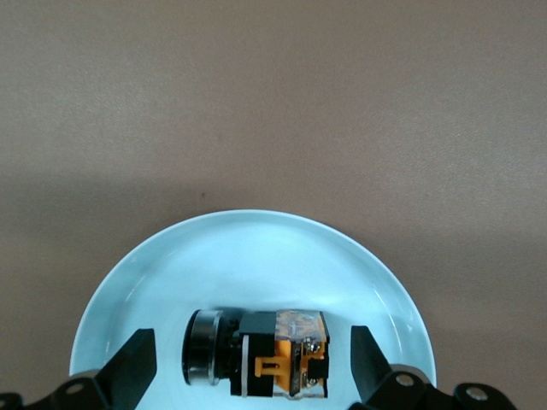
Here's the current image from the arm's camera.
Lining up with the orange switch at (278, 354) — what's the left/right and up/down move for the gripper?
right 11 mm; down 2 mm
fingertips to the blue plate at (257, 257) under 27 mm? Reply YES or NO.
NO
